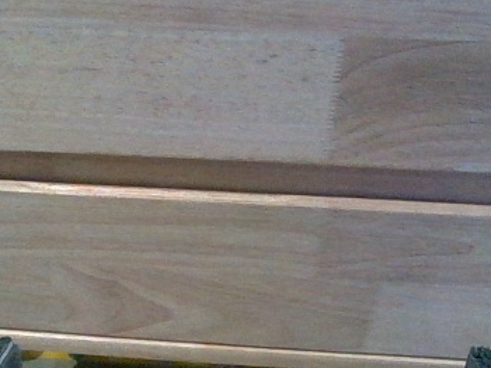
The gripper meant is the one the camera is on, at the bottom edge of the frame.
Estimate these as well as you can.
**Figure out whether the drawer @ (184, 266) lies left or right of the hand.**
In the photo, the drawer @ (184, 266) is found to the left of the gripper.

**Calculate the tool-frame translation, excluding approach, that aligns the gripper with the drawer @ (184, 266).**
The alignment correction needed for the drawer @ (184, 266) in the gripper's frame is 0.014 m left and 0.147 m down.

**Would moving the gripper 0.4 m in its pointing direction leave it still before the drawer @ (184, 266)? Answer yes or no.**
No.

